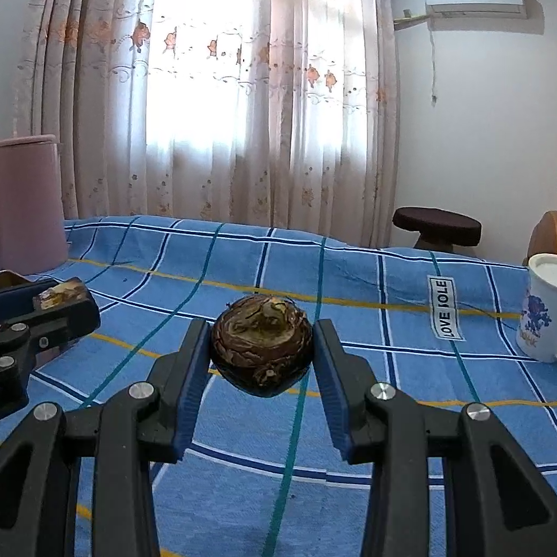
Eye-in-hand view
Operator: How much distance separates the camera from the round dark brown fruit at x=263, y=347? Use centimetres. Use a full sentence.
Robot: The round dark brown fruit at x=263, y=347 lies at roughly 10.6 cm from the camera.
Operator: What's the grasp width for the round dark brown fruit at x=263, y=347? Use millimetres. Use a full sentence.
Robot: From the image, the width of the round dark brown fruit at x=263, y=347 is estimated at 37 mm.
